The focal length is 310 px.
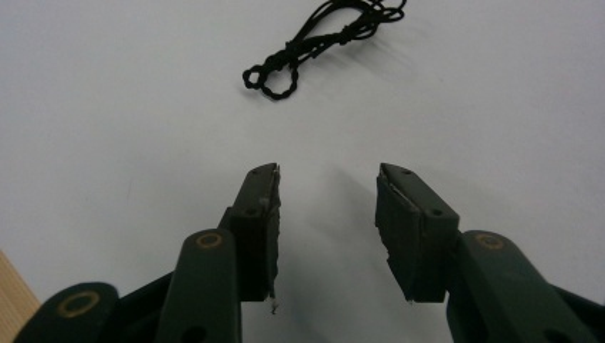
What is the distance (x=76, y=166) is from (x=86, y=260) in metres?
0.04

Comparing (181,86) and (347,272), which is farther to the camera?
(181,86)

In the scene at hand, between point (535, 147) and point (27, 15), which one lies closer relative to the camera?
point (535, 147)

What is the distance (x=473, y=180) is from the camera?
0.12 m

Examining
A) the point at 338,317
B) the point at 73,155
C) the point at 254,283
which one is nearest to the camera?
the point at 254,283

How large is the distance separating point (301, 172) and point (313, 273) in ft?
0.14

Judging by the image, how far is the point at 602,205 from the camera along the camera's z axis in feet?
0.39

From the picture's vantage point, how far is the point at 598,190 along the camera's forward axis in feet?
0.39

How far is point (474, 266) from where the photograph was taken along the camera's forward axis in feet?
0.20

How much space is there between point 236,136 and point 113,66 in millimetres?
74

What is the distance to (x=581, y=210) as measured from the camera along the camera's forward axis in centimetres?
11.9

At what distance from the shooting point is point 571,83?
129mm

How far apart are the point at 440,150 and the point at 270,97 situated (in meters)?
0.08

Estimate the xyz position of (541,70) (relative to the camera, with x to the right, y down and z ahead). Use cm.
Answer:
(10.2, -4.3, 13.1)

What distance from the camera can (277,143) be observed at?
0.444 feet

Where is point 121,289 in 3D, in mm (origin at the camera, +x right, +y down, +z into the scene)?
(-76, 50, 130)

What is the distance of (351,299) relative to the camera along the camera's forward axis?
0.396ft
